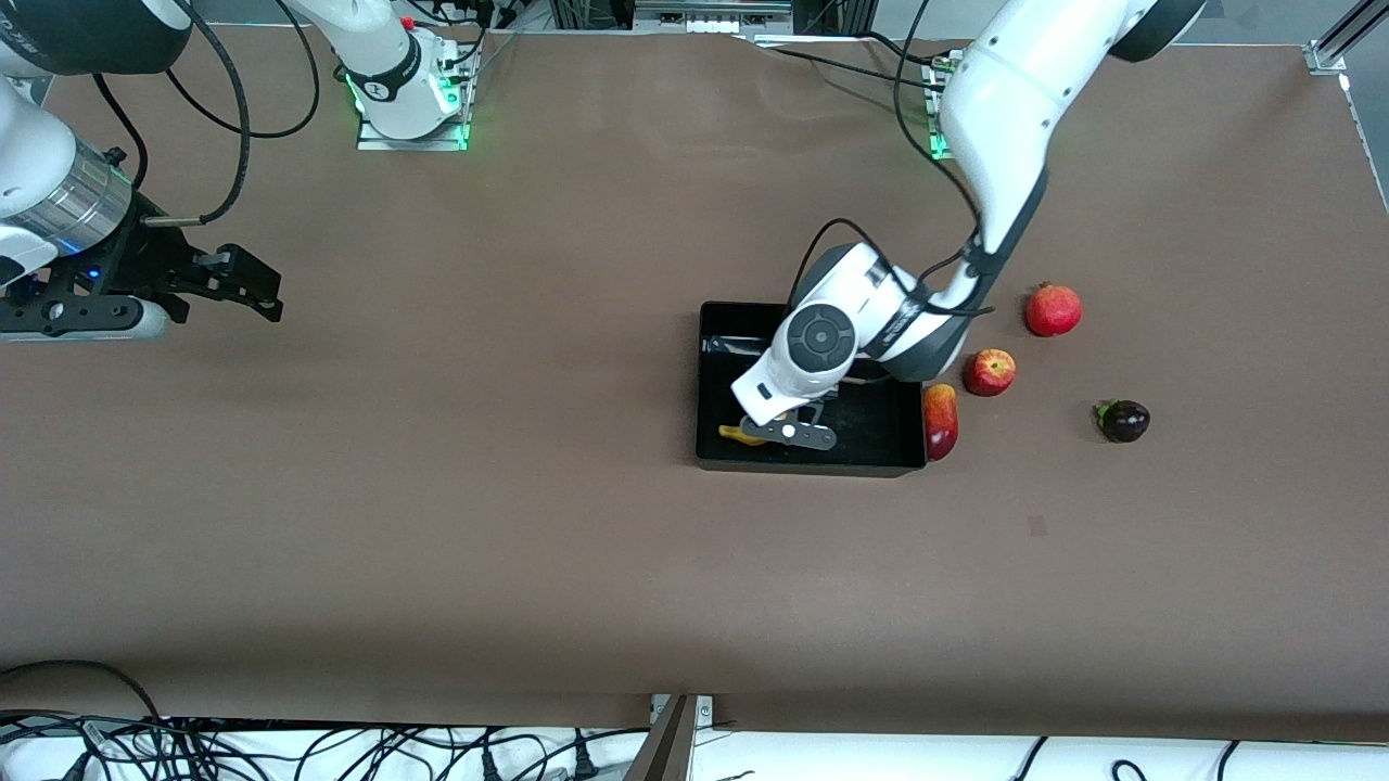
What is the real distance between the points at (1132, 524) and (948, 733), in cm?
41.4
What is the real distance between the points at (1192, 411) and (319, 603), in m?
1.339
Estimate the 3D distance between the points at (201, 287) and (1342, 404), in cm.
152.5
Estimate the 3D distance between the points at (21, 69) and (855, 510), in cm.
97.7
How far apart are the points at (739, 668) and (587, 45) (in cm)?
112.1
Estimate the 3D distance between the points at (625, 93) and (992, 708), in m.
1.153
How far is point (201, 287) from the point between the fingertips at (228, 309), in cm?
8.4
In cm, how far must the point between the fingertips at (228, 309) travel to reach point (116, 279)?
13.7
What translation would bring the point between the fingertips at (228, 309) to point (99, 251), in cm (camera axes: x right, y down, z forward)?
2.8, -2.1, -18.1
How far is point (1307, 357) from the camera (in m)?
1.130
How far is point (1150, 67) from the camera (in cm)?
131.2
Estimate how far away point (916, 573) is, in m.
1.021
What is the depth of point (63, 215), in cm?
47.2
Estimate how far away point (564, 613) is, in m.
1.007
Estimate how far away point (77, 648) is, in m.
0.993
